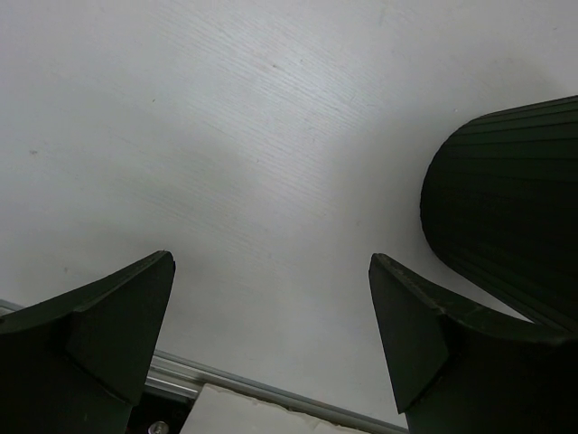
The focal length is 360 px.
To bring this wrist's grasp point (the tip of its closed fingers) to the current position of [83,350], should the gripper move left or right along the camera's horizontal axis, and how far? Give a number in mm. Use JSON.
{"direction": "left", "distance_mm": 43}

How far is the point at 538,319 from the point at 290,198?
0.22m

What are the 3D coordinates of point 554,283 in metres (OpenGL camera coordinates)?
(0.165, -0.038, -0.211)

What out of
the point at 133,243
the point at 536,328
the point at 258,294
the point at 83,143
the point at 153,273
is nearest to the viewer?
the point at 536,328

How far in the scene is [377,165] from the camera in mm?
358

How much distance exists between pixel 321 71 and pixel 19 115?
26.1 cm

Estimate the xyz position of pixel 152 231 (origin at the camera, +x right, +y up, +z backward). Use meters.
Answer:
(-0.120, -0.011, -0.328)

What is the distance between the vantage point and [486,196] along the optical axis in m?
0.29

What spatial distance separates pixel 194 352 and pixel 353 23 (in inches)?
13.94

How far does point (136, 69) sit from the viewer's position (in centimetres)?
29.7

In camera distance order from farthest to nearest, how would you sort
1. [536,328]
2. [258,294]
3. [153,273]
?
[258,294]
[153,273]
[536,328]

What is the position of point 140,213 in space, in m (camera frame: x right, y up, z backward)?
(-0.129, 0.006, -0.323)

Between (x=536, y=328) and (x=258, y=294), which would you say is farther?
(x=258, y=294)

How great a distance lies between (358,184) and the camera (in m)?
0.36

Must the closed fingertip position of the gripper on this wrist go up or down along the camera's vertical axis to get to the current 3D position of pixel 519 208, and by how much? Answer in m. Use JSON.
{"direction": "up", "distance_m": 0.025}

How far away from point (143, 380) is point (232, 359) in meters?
0.27

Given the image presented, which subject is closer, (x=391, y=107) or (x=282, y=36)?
(x=282, y=36)

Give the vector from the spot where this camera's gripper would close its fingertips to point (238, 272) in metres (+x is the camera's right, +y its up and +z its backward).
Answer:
(-0.038, -0.035, -0.204)

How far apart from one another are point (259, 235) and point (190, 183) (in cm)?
8.2

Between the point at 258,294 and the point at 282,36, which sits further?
the point at 258,294

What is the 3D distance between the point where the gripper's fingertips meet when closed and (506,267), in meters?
0.20

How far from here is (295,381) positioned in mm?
393

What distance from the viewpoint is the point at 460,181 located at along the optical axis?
32.4cm

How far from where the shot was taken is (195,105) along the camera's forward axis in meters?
0.31

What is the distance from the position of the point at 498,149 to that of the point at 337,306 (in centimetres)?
21.4

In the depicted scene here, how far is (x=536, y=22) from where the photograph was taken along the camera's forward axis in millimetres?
359

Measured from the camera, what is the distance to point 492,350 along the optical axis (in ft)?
0.20
